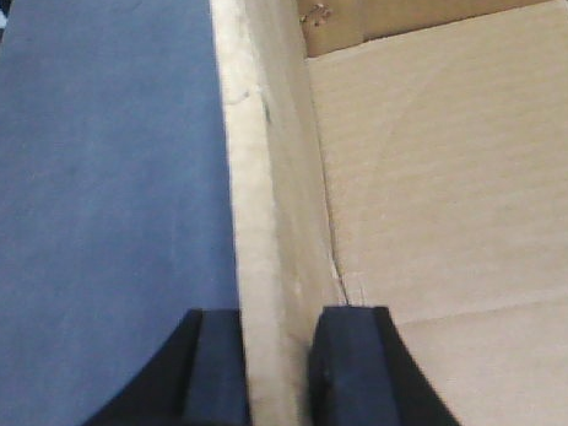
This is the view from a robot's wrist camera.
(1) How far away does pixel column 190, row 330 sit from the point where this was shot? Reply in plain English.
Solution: Roughly 9.7 centimeters from the viewpoint.
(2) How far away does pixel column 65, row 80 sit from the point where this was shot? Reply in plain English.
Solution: Roughly 67.5 centimeters from the viewpoint.
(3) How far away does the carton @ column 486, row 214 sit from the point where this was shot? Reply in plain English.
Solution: Roughly 28.9 centimeters from the viewpoint.
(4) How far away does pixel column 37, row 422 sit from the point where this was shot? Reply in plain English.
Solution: Roughly 47.2 centimeters from the viewpoint.
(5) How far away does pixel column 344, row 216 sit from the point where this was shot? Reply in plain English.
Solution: Roughly 29.4 centimeters from the viewpoint.
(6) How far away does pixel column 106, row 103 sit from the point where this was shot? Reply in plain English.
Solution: Roughly 63.5 centimeters from the viewpoint.
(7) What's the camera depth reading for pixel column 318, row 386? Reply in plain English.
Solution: Maybe 9.1 centimeters.
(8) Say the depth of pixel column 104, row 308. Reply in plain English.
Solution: Somewhere near 51.0 centimeters.
